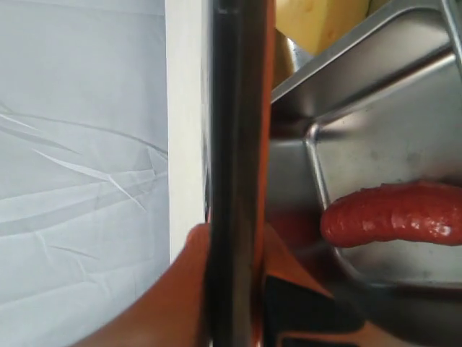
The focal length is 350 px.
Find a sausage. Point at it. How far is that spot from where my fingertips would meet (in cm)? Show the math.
Where the fingertips would meet: pixel (235, 252), depth ≈ 12.0 cm
Sausage: pixel (417, 211), depth ≈ 16.5 cm
Ahead = object depth − fingertip depth = 16.5 − 12.0 = 4.5 cm
Right of the fingertips ≈ 8.5 cm
Down from the fingertips ≈ -0.7 cm
Straight-line distance = √(ahead² + right² + down²) = √(4.5² + 8.5² + (-0.7)²) = 9.6 cm
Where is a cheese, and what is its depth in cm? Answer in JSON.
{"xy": [315, 23], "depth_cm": 19.7}
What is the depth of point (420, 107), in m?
0.18
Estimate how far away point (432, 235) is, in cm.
16.1
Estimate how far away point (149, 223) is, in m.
0.61
